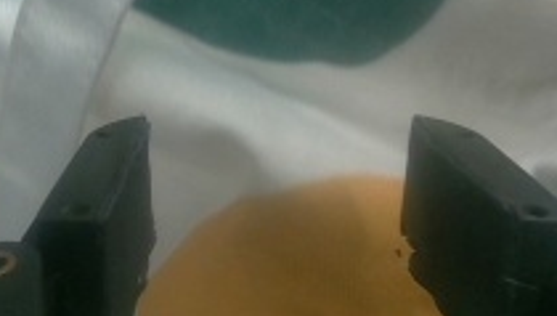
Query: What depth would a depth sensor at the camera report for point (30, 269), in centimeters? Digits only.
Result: 6.2
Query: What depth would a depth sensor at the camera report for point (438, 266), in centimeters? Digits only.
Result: 9.6
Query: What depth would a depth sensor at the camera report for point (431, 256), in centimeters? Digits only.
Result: 9.8
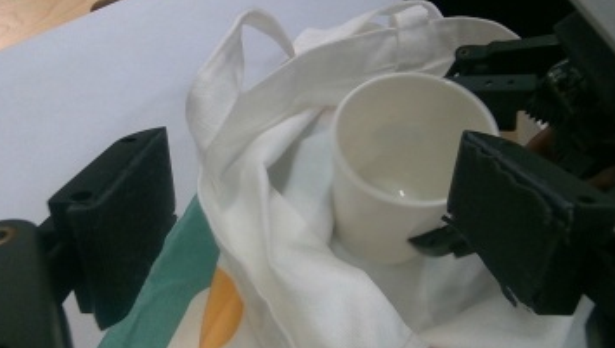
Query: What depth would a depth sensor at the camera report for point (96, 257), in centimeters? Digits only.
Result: 7.0
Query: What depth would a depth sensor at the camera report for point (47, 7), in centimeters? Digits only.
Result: 36.2
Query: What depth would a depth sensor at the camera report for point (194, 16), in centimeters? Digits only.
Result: 36.4
